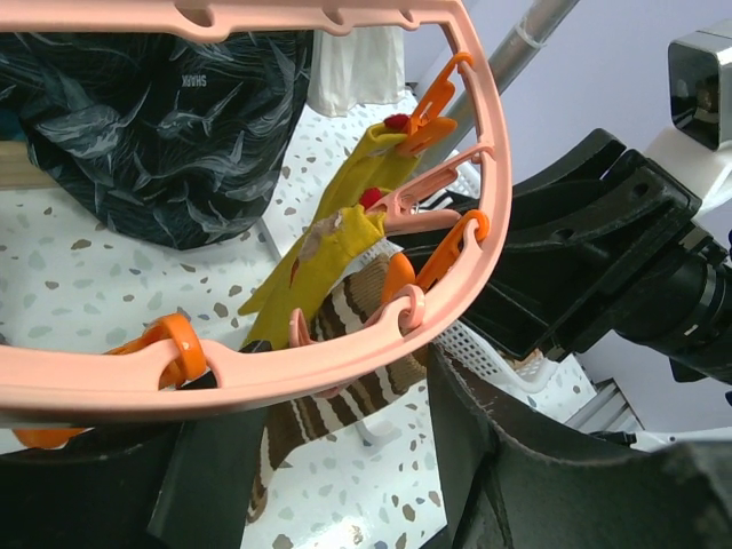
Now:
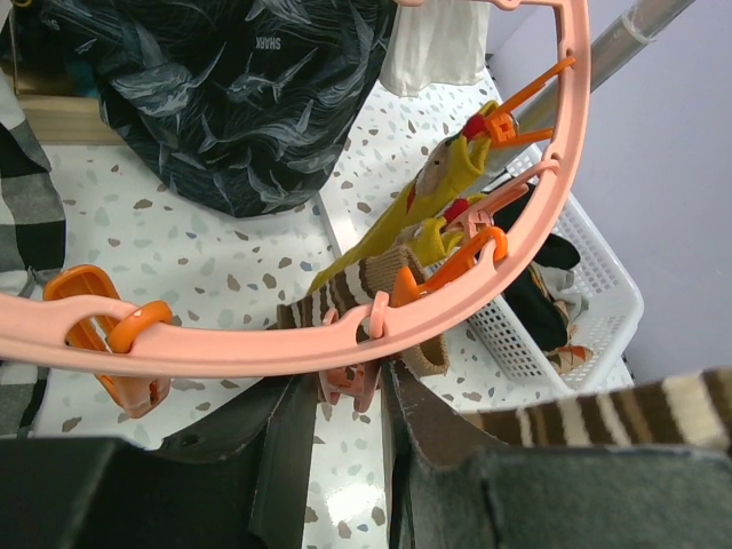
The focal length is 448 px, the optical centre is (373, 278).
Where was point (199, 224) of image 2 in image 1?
[142, 260]
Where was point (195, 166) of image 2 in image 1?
[133, 202]
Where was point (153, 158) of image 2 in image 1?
[89, 197]
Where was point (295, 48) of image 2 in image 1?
[221, 84]
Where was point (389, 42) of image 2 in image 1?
[311, 71]
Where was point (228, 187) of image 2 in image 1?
[168, 220]
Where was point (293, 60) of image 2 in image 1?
[220, 95]
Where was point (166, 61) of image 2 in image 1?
[92, 103]
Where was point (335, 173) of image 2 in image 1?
[277, 200]
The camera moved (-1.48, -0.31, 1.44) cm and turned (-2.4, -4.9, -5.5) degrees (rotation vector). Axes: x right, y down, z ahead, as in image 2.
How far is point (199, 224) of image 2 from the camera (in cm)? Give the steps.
Match in image 1: (142, 260)
Lens distortion: small
With the camera's turn undone = (142, 260) rotated by (2.4, 4.9, 5.5) degrees = (191, 223)
Shift in x = 191 − 199 = -8 px, too small to triangulate
Depth ≈ 47.8 cm
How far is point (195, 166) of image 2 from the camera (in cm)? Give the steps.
Match in image 1: (133, 202)
Lens distortion: small
With the camera's turn undone = (133, 202) rotated by (2.4, 4.9, 5.5) degrees = (187, 166)
Shift in x = 187 − 195 = -8 px, too small to triangulate
Depth ≈ 44.2 cm
